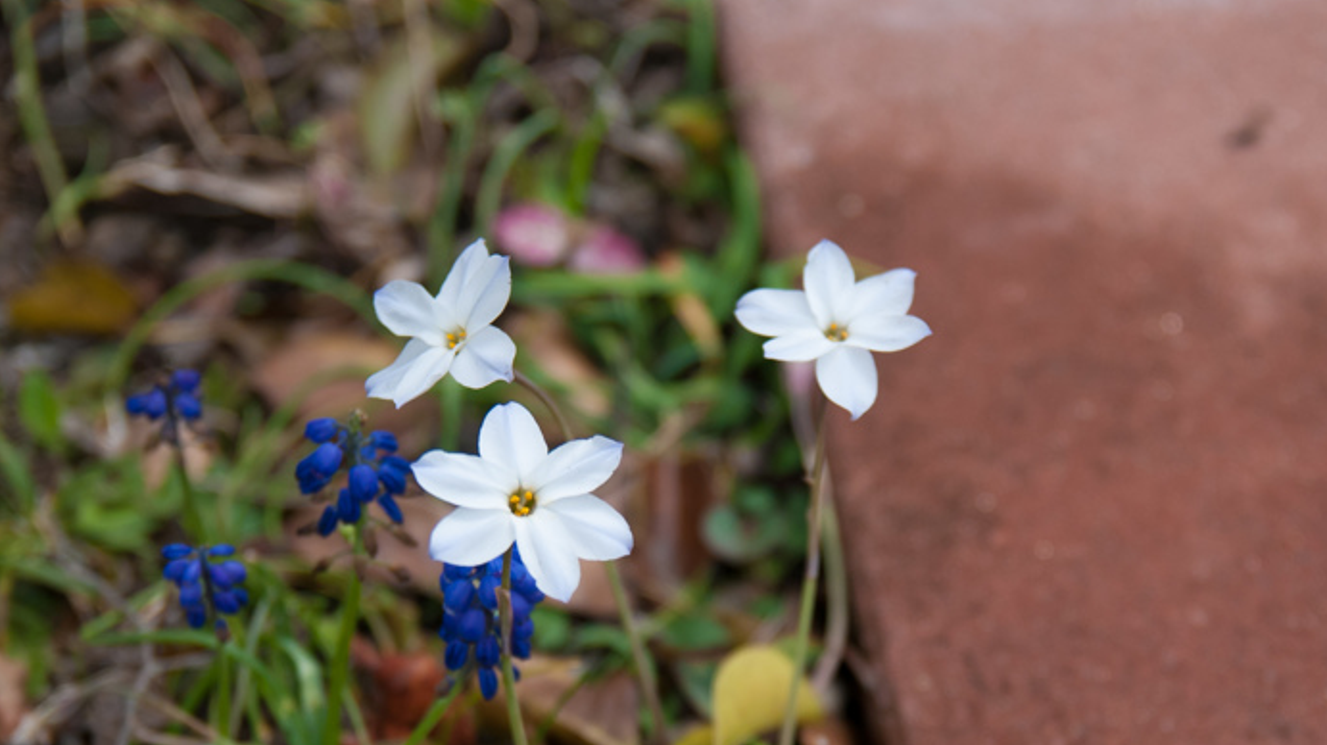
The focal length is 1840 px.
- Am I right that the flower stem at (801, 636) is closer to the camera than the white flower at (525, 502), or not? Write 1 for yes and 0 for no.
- 0
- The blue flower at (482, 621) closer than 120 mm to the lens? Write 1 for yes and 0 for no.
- 0
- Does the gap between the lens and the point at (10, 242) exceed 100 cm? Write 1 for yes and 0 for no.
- 0
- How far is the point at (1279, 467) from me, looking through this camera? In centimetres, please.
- That's 39.6 cm.
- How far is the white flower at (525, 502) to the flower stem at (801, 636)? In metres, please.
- It's about 0.069 m.
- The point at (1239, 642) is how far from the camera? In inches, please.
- 14.6 in.
